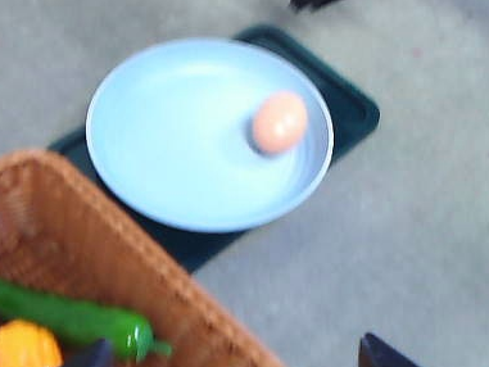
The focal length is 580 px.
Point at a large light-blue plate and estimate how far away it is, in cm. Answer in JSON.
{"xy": [170, 116], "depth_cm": 51.6}
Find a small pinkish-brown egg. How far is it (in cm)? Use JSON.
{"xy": [281, 118], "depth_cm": 48.4}
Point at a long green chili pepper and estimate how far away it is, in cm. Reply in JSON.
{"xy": [78, 321], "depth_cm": 36.9}
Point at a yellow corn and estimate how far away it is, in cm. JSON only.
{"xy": [18, 356], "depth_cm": 33.9}
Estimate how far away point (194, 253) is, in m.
0.445
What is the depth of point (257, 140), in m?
0.494
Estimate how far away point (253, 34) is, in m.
0.584
